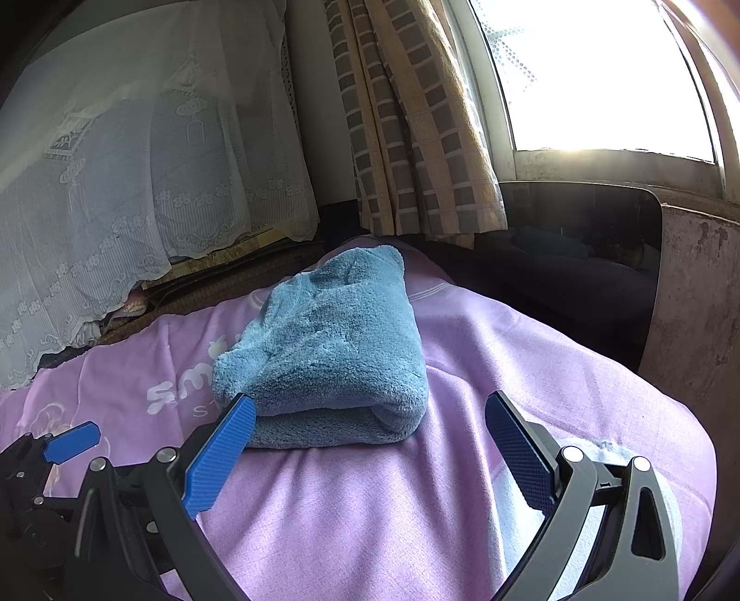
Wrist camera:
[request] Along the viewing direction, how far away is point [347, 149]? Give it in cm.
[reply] 66.6 cm
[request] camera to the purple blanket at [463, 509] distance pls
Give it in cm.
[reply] 12.3 cm
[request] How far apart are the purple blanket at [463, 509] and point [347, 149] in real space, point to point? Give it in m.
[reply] 0.778 m
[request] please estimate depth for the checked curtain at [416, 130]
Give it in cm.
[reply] 41.2 cm
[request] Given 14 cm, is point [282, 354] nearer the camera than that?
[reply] no
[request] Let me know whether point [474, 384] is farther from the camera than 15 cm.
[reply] yes
